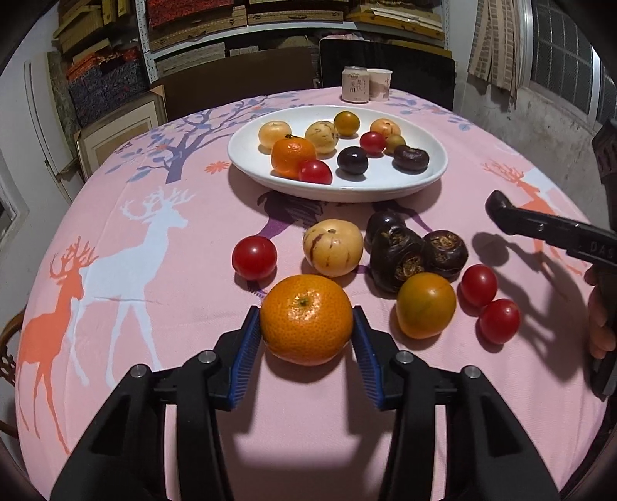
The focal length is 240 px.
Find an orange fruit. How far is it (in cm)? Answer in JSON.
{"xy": [305, 315], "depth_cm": 10.0}
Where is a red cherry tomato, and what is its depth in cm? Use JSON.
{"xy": [253, 256], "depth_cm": 15.0}
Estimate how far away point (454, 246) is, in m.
0.149
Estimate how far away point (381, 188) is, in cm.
16.8
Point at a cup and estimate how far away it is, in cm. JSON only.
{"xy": [380, 77], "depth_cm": 43.2}
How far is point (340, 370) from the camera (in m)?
0.122
